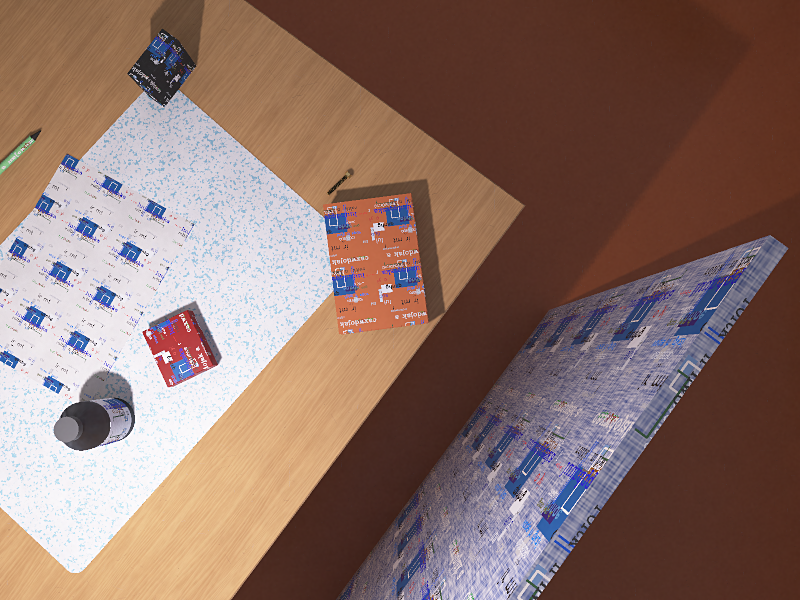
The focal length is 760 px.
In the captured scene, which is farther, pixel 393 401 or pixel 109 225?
pixel 393 401

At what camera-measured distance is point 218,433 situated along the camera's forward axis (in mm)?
1046

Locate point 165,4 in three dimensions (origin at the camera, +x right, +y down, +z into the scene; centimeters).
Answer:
(-33.8, -42.6, 109.4)

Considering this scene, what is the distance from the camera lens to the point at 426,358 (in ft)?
5.58

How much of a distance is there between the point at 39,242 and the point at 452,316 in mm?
904

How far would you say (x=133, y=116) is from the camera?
3.545ft

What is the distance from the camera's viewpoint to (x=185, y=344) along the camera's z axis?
1.03 meters

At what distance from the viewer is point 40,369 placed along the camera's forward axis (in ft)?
3.45

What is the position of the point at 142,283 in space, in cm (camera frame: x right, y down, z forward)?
(-36.0, -2.3, 106.1)

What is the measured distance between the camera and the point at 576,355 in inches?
43.16

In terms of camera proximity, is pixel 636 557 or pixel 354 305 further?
pixel 636 557

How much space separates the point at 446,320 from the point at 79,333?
854 mm

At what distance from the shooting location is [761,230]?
172.2 centimetres

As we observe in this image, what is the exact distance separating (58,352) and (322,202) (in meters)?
0.42

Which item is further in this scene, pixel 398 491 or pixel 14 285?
pixel 398 491

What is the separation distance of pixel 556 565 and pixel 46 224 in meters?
0.83

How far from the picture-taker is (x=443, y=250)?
41.93 inches
